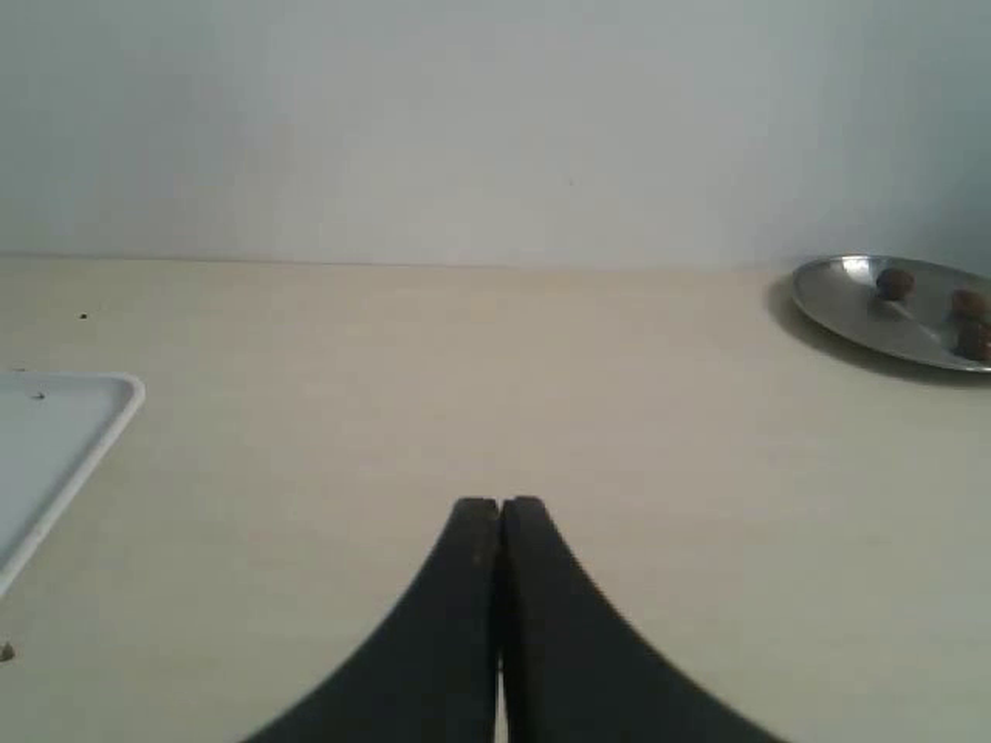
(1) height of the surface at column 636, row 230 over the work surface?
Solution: It's 39 millimeters up.
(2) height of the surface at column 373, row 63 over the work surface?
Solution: It's 173 millimeters up.
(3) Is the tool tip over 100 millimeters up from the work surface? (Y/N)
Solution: Y
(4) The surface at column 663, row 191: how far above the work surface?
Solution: It's 75 millimeters up.
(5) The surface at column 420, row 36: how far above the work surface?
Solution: Its height is 194 millimeters.
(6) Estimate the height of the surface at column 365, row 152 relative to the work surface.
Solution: Its height is 102 millimeters.
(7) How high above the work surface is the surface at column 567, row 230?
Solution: It's 37 millimeters up.
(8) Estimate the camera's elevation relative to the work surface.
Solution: It's 282 millimeters up.
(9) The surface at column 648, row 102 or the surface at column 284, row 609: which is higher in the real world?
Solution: It's the surface at column 648, row 102.
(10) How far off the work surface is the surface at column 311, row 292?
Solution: Its height is 0 millimeters.
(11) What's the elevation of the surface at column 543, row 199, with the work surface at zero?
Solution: It's 65 millimeters up.
